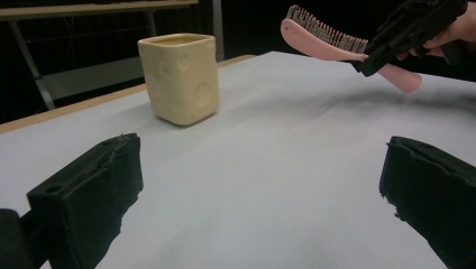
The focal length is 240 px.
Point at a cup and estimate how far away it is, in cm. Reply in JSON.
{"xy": [177, 54], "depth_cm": 28.5}
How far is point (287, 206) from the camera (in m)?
0.21
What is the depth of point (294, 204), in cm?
21.5
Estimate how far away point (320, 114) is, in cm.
36.5
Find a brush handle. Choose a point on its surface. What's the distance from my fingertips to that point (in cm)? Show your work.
Where the fingertips would meet: at (258, 150), depth: about 11.4 cm
Brush handle: at (403, 79), depth: about 34.5 cm
Forward = object depth - fingertip depth = 34.5 - 11.4 = 23.1 cm
Right of the fingertips: about 22.7 cm
Down from the fingertips: about -8.7 cm
Straight-line distance = sqrt(forward^2 + right^2 + down^2) = sqrt(23.1^2 + 22.7^2 + (-8.7)^2) = 33.5 cm
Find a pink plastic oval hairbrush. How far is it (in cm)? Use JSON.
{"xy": [321, 42], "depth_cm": 31.9}
